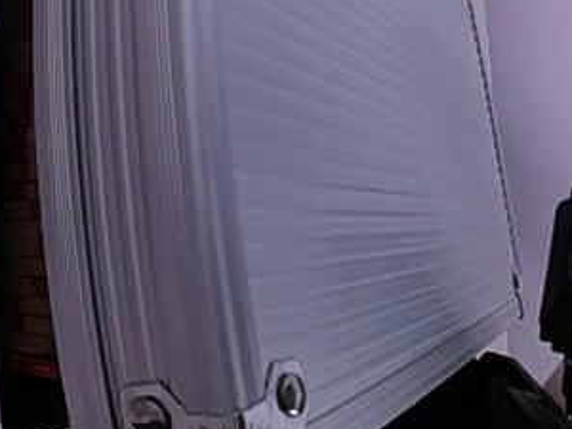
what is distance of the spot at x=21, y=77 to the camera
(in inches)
4.5

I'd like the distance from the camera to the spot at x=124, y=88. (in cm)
9.2

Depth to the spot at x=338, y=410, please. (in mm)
116

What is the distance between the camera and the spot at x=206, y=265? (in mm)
88

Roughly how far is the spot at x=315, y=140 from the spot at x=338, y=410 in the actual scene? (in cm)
5.0

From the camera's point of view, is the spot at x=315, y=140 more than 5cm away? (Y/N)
Y

